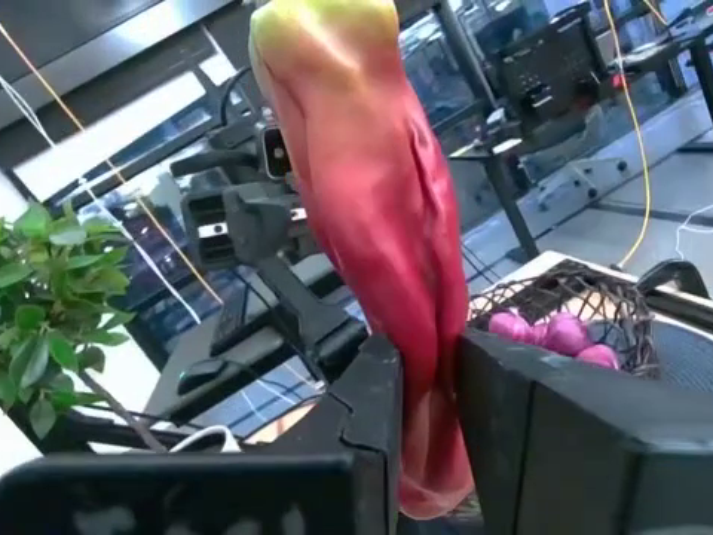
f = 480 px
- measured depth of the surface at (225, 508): 4 cm
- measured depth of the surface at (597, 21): 223 cm
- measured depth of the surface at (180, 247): 355 cm
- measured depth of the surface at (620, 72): 220 cm
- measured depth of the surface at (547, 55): 213 cm
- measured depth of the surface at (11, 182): 325 cm
